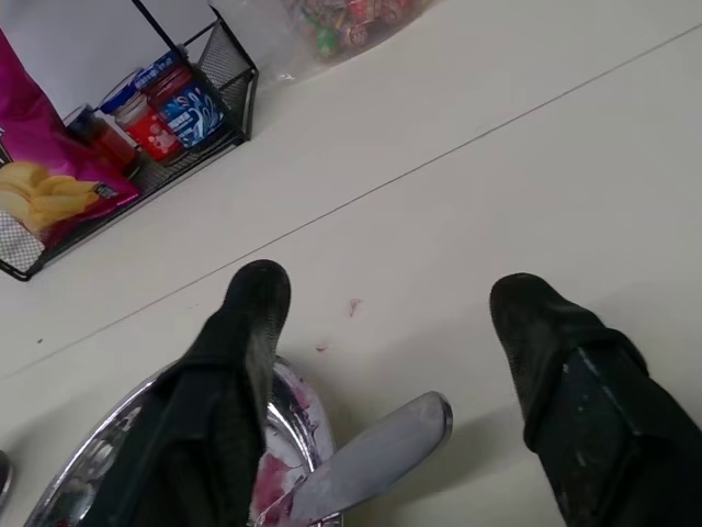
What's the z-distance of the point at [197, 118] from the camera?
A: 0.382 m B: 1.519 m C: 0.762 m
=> A: 0.382 m
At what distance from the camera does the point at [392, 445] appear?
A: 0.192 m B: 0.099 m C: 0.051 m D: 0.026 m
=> B: 0.099 m
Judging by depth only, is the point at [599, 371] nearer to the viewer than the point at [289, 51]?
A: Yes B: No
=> A: Yes
